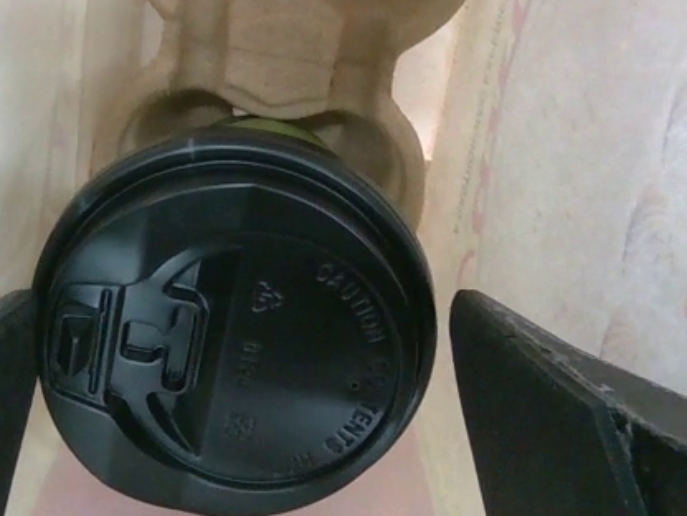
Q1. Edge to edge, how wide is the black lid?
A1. 7.3 cm.

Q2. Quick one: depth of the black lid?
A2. 12.8 cm.

